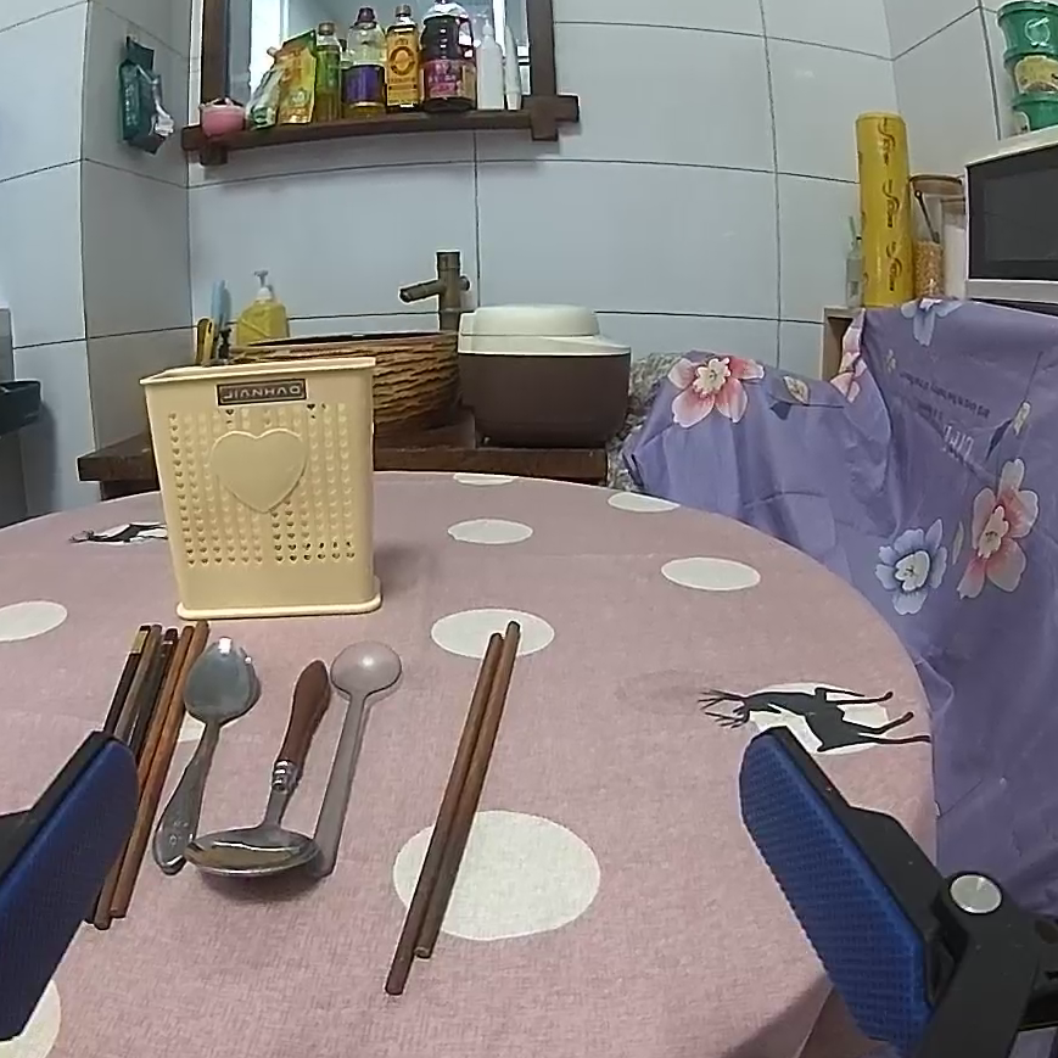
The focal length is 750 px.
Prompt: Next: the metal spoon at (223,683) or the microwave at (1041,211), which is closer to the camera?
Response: metal spoon

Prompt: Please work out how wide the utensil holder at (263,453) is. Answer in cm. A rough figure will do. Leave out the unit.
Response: 13

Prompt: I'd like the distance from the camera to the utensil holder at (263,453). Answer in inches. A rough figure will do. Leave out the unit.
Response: 17

